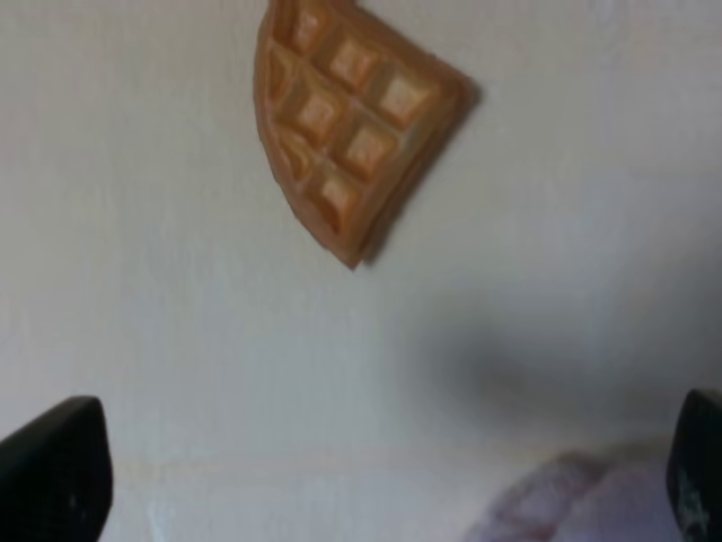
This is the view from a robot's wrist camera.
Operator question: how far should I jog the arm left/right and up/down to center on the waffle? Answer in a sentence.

Getting the TCP in line with the waffle takes 0.3 inches left and 1.3 inches up.

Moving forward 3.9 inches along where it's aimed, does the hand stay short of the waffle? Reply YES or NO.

YES.

